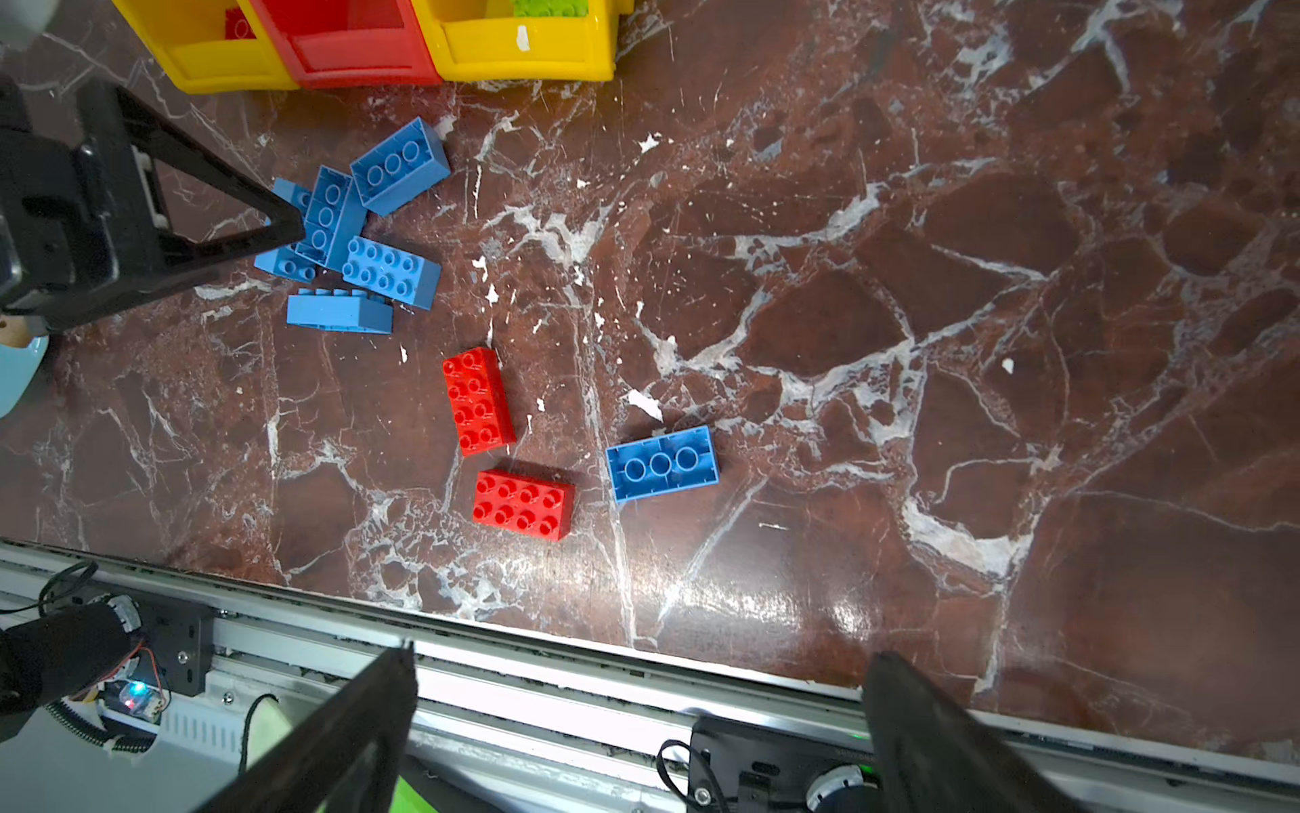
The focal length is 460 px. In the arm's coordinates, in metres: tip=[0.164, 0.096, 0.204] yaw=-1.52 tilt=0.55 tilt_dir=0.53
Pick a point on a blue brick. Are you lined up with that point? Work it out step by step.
Blue brick: pixel (403, 164)
Going straight down, the gripper lands at: (714, 501)
Offset right in the image ≈ -0.212 m
Offset up in the image ≈ 0.215 m
Image right, in the arm's axes = (cos(yaw), sin(yaw)) = (cos(-1.52), sin(-1.52)) = (0.051, -0.999)
Image up, in the arm's axes = (-sin(yaw), cos(yaw)) = (0.999, 0.051)
Move = offset right × image right + offset up × image up = -0.212 × (0.051, -0.999) + 0.215 × (0.999, 0.051) = (0.204, 0.223) m
New position = tip + move = (0.164, 0.096) + (0.204, 0.223) = (0.368, 0.319) m
Length of the move = √(0.204² + 0.223²) = 0.302 m
Lined up (within 0.02 m)? 0.302 ≥ 0.02, so no
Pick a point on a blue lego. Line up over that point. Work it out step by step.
Blue lego: pixel (345, 311)
Going straight down, the gripper lands at: (714, 501)
Offset right in the image ≈ -0.250 m
Offset up in the image ≈ 0.119 m
Image right, in the arm's axes = (cos(yaw), sin(yaw)) = (cos(-1.52), sin(-1.52)) = (0.051, -0.999)
Image up, in the arm's axes = (-sin(yaw), cos(yaw)) = (0.999, 0.051)
Move = offset right × image right + offset up × image up = -0.250 × (0.051, -0.999) + 0.119 × (0.999, 0.051) = (0.106, 0.256) m
New position = tip + move = (0.164, 0.096) + (0.106, 0.256) = (0.270, 0.352) m
Length of the move = √(0.106² + 0.256²) = 0.277 m
Lined up to begin with (within 0.02 m)? 0.277 ≥ 0.02, so no
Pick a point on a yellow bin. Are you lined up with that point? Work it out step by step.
Yellow bin: pixel (485, 43)
Going straight down, the gripper lands at: (714, 501)
Offset right in the image ≈ -0.134 m
Offset up in the image ≈ 0.264 m
Image right, in the arm's axes = (cos(yaw), sin(yaw)) = (cos(-1.52), sin(-1.52)) = (0.051, -0.999)
Image up, in the arm's axes = (-sin(yaw), cos(yaw)) = (0.999, 0.051)
Move = offset right × image right + offset up × image up = -0.134 × (0.051, -0.999) + 0.264 × (0.999, 0.051) = (0.257, 0.147) m
New position = tip + move = (0.164, 0.096) + (0.257, 0.147) = (0.421, 0.243) m
Length of the move = √(0.257² + 0.147²) = 0.296 m
Lined up (within 0.02 m)? 0.296 ≥ 0.02, so no
